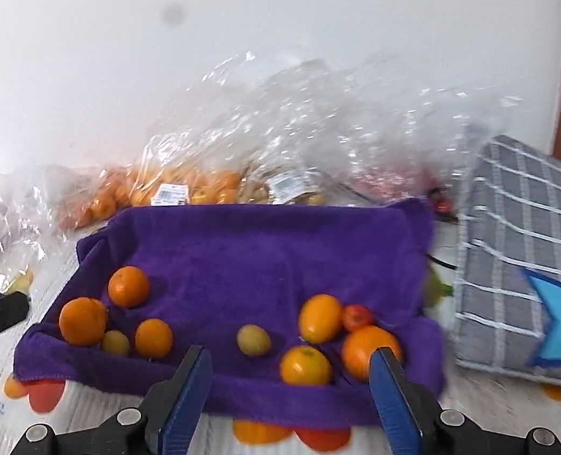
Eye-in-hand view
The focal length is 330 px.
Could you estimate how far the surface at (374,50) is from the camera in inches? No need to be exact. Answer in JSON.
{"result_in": 16}
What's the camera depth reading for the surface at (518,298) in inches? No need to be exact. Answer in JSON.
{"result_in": 9}
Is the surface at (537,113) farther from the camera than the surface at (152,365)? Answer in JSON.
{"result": true}
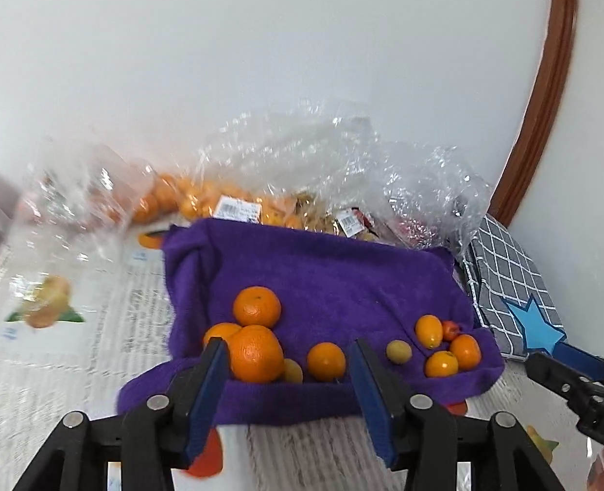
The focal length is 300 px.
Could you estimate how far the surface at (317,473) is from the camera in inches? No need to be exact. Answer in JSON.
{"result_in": 7}
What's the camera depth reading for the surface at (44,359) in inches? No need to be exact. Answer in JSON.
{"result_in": 6}
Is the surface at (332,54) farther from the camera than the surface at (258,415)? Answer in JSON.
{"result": true}
